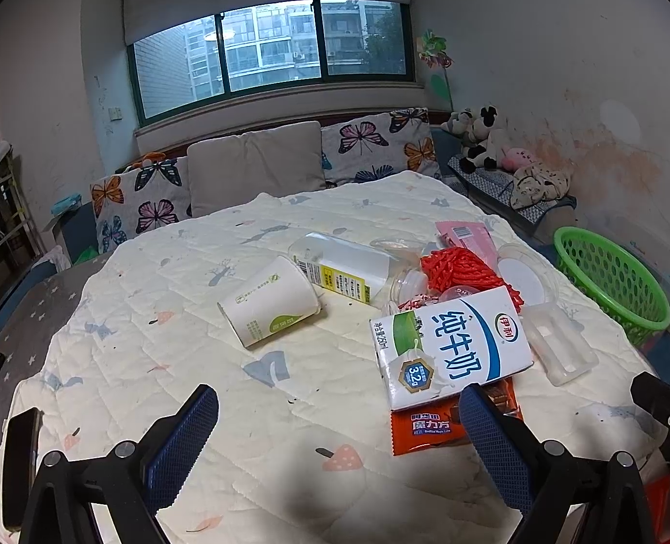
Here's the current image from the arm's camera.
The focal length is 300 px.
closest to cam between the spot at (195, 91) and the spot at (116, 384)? The spot at (116, 384)
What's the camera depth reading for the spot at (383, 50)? 177.2 cm
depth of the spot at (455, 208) 52.8 cm
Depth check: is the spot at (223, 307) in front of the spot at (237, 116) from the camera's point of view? Yes
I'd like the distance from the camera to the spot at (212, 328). 31.7 cm
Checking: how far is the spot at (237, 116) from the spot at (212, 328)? 184.5 cm
